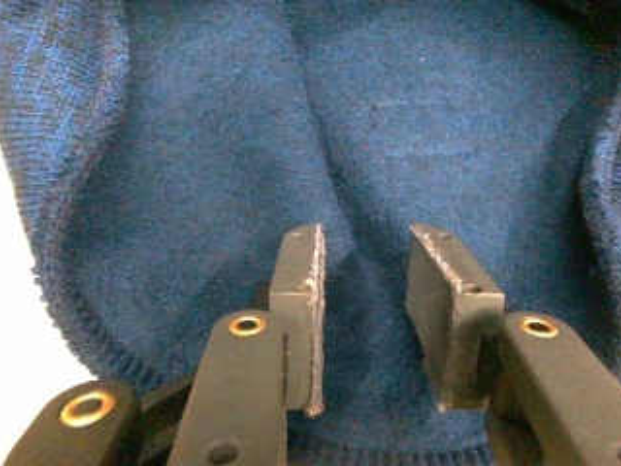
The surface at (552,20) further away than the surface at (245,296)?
Yes.
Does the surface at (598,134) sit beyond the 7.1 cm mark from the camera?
Yes.
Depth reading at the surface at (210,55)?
Approximately 12.8 cm.
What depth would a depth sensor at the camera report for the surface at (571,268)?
11.8 cm or so.
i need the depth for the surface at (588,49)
14.3 cm.
